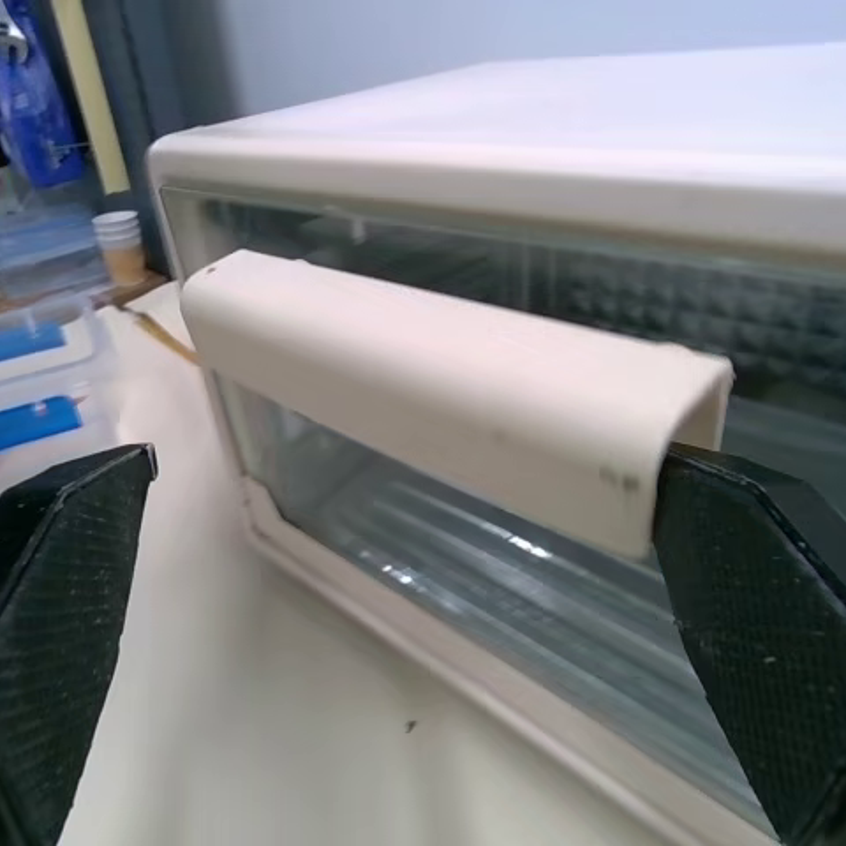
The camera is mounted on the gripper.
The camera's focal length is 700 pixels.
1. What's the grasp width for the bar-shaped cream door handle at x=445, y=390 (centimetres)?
3.3 cm
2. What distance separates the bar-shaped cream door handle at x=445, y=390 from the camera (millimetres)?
116 mm
